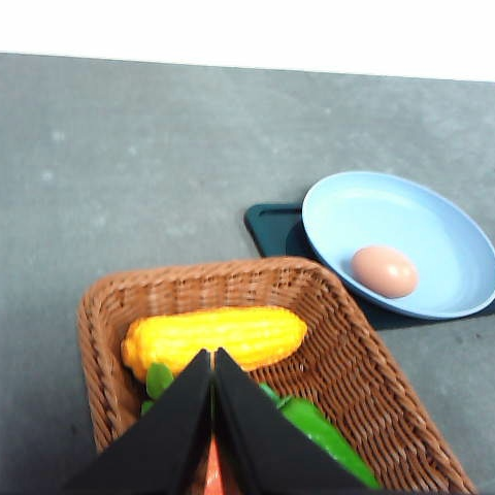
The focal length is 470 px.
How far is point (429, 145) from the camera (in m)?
0.728
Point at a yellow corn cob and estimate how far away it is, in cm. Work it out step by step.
Location: (259, 335)
Opposite edges: (122, 349), (306, 332)
Size in pixels = √((306 - 122)² + (349 - 332)²) = 185 px
Actual size ≈ 13.7 cm
Distance = focal length · actual size / size in pixels = 470 · 13.7 / 185 = 34.8 cm
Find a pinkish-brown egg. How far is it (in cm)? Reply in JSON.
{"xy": [381, 267], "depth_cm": 44.3}
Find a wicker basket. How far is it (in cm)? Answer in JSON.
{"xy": [341, 368], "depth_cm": 34.4}
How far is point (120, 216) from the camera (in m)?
0.463
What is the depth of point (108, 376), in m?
0.265
